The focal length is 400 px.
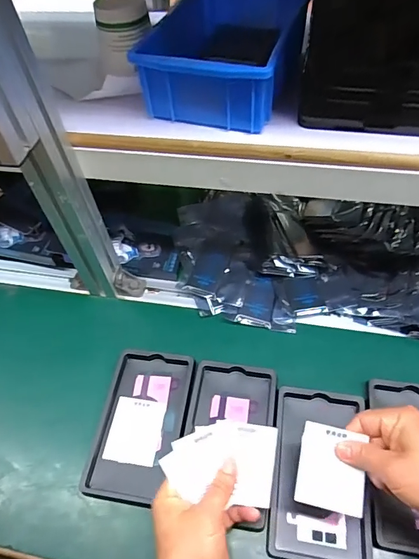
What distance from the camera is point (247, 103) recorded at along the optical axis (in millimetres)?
354

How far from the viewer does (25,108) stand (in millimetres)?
333

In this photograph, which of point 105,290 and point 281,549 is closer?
point 281,549

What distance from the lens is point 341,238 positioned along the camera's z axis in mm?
545

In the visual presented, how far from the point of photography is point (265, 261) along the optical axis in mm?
528

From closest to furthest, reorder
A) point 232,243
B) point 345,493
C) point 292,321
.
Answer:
point 345,493 → point 292,321 → point 232,243

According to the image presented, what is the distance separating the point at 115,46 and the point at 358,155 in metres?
0.260

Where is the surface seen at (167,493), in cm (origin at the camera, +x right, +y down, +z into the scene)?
(-3.5, 18.2, 34.2)

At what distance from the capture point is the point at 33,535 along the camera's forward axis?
1.288 ft

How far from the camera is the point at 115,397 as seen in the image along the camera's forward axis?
0.464 metres

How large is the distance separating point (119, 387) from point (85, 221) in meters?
0.195

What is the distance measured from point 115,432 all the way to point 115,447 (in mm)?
15

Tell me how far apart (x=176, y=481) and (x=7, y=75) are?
0.355 meters

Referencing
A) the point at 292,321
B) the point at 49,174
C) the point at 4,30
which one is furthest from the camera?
the point at 292,321

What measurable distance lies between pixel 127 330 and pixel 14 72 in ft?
1.070

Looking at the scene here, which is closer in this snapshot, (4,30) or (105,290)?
(4,30)

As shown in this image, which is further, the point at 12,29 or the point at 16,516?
the point at 16,516

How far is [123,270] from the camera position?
1.820ft

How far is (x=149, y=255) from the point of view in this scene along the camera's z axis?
0.569 metres

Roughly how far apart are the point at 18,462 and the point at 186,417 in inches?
7.30

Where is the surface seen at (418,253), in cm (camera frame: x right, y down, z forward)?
(26.9, -3.4, 51.9)

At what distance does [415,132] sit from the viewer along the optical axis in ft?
1.201

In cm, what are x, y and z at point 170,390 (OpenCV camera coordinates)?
(-4.5, 12.9, 46.9)
